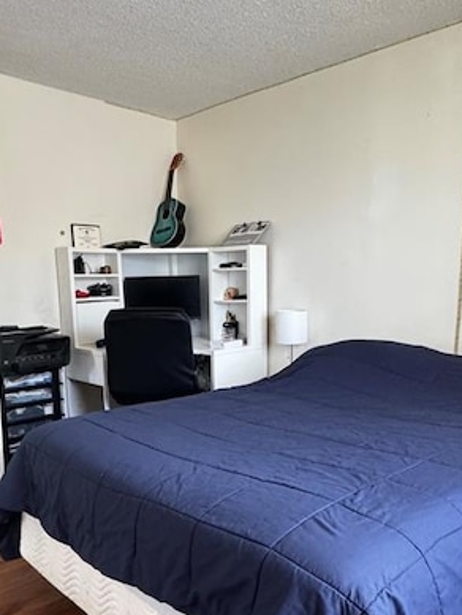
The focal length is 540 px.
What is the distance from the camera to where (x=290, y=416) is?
2.21 metres

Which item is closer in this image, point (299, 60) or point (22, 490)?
point (22, 490)

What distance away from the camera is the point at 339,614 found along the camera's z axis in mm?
972

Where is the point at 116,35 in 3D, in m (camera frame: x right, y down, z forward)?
(-0.61, -1.41, 3.08)

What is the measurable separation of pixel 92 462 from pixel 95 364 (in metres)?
2.03

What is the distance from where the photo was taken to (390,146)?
3.23 metres

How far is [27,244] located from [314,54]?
216 centimetres

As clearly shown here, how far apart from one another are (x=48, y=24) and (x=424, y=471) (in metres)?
2.81

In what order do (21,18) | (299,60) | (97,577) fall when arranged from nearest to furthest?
1. (97,577)
2. (21,18)
3. (299,60)

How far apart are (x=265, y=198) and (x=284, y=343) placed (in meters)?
1.04

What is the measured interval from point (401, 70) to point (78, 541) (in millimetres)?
2930

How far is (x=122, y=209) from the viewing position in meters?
4.25

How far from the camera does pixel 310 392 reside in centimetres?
269

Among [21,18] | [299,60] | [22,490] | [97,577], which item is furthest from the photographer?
[299,60]

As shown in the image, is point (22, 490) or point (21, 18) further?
point (21, 18)

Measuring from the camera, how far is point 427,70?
3.07 m

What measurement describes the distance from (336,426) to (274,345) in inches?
71.8

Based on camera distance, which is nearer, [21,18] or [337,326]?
[21,18]

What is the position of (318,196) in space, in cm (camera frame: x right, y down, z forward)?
(57, -68, 358)

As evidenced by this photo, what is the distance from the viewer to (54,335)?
344 cm

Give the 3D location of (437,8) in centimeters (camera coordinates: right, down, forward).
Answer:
(102, -144, 283)

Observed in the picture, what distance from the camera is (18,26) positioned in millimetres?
2974

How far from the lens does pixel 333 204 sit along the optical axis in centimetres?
350
